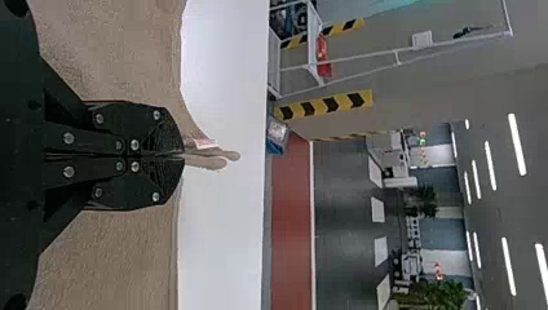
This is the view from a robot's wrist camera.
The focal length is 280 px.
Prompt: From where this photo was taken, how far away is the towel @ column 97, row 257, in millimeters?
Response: 235

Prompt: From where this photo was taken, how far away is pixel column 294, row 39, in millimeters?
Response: 2398

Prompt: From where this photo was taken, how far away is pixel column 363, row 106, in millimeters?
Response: 2068

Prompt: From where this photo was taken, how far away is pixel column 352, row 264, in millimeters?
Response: 4233

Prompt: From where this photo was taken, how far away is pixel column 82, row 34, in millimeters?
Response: 239

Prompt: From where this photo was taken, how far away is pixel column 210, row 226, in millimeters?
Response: 372

